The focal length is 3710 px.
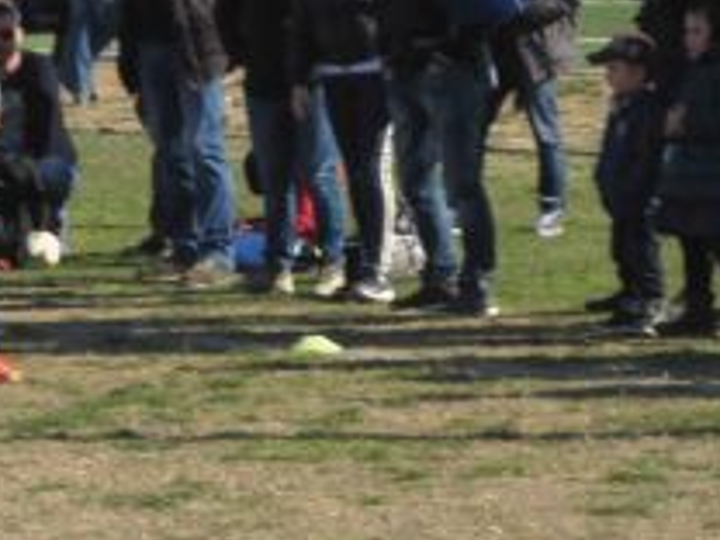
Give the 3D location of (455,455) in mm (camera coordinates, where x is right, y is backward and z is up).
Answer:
(301, -11815, -587)

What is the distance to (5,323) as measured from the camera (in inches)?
624

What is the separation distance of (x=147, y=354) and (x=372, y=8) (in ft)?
6.58

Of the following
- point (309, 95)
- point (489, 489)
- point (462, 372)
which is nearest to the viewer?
point (489, 489)

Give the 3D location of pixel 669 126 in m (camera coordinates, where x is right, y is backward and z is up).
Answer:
(1.21, -14.56, 0.56)

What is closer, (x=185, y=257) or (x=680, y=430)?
(x=680, y=430)

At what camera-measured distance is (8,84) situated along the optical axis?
61.7 feet

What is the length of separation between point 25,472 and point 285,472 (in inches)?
33.2

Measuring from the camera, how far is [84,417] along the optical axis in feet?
42.4

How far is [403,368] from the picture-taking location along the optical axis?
13892 mm

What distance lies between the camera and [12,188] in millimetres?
18283

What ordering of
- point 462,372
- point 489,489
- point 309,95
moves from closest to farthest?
1. point 489,489
2. point 462,372
3. point 309,95

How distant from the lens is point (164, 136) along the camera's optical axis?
1730 centimetres

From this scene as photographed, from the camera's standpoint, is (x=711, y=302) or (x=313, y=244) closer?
(x=711, y=302)

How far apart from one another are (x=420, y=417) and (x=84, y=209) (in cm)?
844

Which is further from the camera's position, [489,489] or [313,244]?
[313,244]

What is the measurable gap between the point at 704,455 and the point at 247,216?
27.8 feet

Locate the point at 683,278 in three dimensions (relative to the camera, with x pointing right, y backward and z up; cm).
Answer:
(136, -1578, -4)

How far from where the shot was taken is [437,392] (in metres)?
13.2

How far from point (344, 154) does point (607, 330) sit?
5.97 feet

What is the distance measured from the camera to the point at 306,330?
15.2m

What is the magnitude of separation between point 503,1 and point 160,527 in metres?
5.02

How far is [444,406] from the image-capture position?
42.3ft
